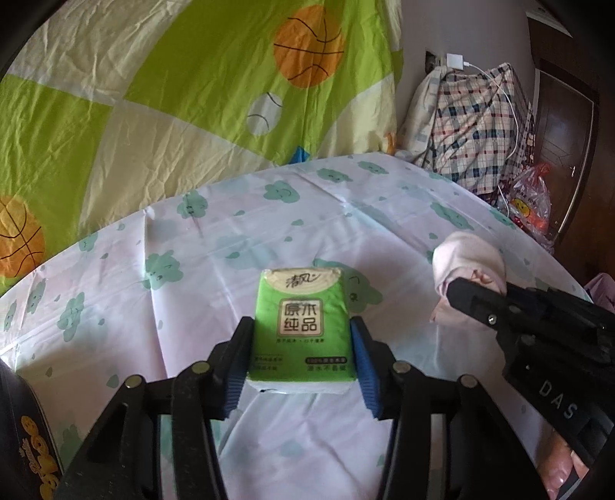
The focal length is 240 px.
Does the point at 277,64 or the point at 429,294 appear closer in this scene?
the point at 429,294

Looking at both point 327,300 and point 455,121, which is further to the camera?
point 455,121

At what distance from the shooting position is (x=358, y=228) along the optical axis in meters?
0.24

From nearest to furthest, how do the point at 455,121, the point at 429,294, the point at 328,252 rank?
1. the point at 429,294
2. the point at 328,252
3. the point at 455,121

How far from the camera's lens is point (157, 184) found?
0.949 feet

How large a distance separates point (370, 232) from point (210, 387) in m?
0.21

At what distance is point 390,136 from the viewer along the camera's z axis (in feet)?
1.35

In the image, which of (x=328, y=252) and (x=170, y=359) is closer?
(x=170, y=359)

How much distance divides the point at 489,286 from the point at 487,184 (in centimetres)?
60.9

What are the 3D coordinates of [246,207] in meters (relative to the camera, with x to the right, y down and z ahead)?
(-0.067, -0.069, 0.280)

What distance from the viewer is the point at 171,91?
211 millimetres

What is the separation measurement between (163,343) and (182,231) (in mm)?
143

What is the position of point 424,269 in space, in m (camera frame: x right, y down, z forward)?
(0.115, 0.005, 0.198)

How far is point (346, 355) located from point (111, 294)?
22.2cm

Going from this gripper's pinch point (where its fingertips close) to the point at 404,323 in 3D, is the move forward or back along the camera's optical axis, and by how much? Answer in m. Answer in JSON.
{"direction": "forward", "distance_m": 0.027}

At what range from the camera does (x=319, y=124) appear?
14.25 inches

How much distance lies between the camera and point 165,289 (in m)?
0.18

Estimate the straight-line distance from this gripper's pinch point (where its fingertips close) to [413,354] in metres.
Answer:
0.08

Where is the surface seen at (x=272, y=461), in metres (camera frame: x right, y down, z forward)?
(-0.015, 0.107, 0.092)

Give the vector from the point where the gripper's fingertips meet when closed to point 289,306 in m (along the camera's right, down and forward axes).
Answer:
(-0.005, -0.013, -0.013)

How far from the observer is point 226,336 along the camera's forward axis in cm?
15.2

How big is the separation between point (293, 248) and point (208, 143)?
0.22m

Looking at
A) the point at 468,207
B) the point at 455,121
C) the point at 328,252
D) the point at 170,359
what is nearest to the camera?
the point at 170,359

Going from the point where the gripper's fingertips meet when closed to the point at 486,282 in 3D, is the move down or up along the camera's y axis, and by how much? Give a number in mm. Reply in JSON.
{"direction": "up", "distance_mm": 24}

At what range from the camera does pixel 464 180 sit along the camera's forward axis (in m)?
0.48

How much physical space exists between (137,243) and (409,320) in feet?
0.95

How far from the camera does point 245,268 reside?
7.88 inches
